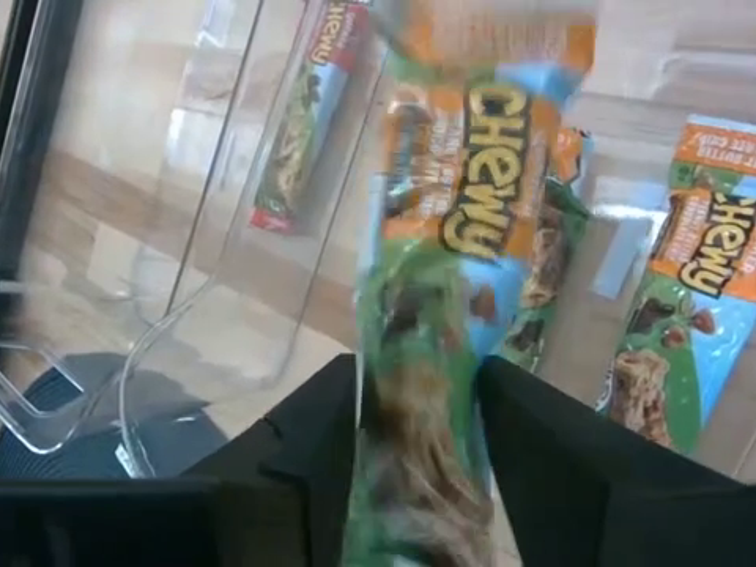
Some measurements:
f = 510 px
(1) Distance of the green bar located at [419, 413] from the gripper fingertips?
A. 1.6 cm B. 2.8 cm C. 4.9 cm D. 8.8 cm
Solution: A. 1.6 cm
